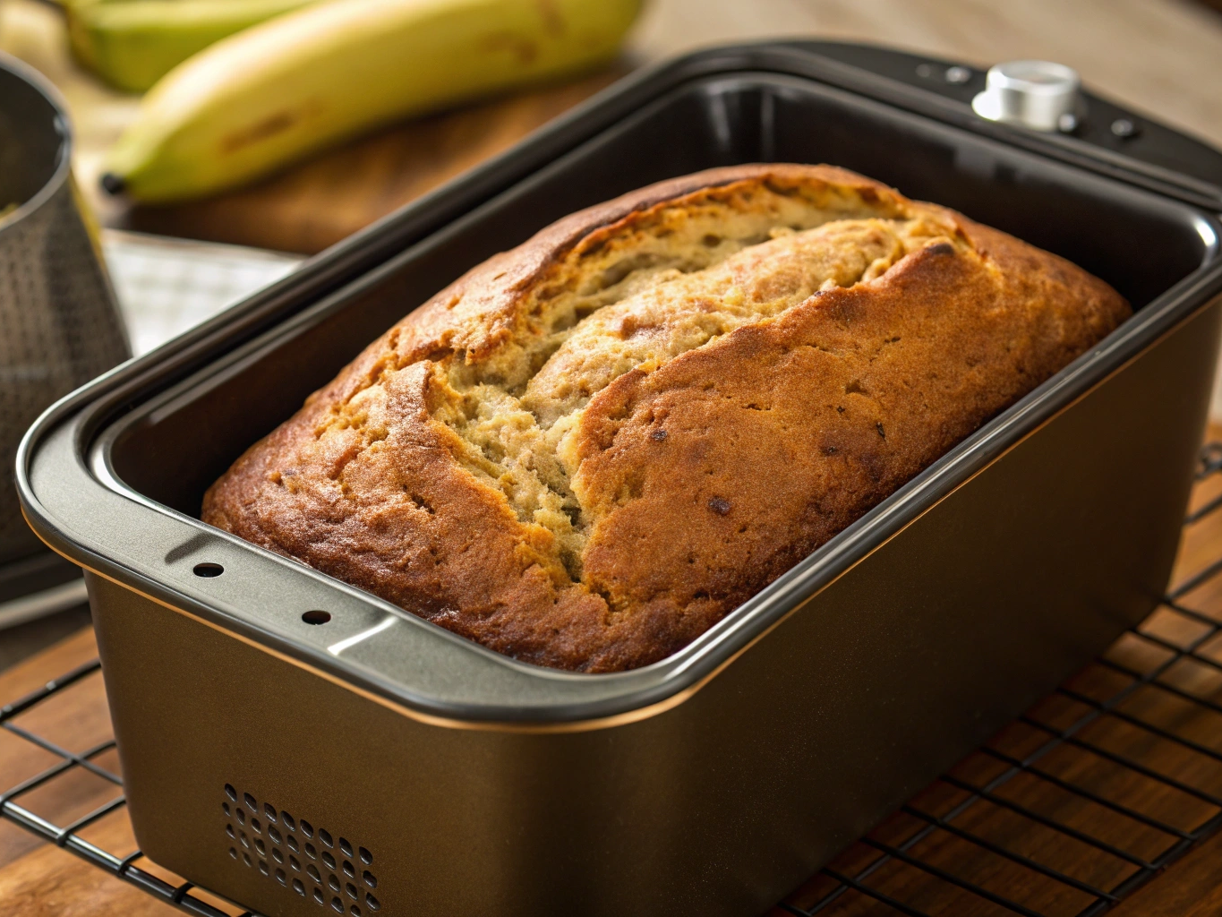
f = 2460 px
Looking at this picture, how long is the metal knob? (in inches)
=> 1.0
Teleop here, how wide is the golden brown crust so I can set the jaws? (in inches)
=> 3.6
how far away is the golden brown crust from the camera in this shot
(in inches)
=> 20.3
